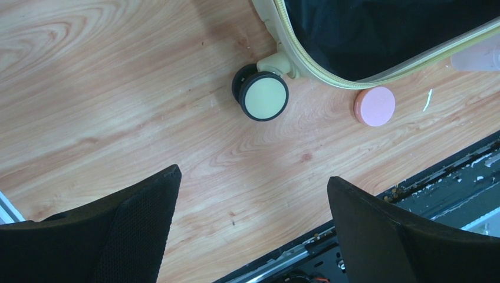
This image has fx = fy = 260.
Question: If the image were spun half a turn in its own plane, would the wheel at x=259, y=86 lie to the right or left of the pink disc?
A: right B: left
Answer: A

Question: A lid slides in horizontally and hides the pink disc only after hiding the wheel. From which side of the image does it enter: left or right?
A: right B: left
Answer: B

